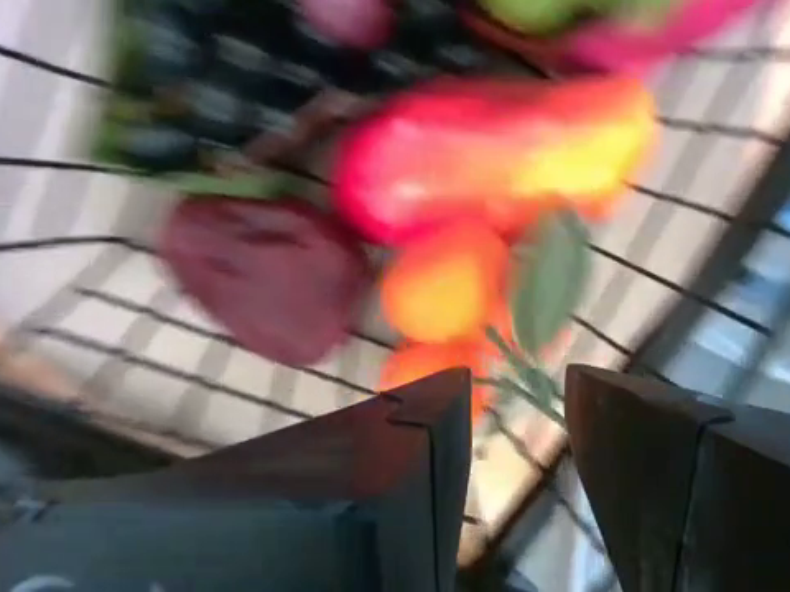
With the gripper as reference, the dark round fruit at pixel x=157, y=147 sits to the left.
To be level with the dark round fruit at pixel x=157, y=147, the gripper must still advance 6.6 cm.
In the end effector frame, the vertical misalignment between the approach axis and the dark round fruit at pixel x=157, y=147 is 4.5 cm up.
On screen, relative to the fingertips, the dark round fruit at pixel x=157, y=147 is higher.
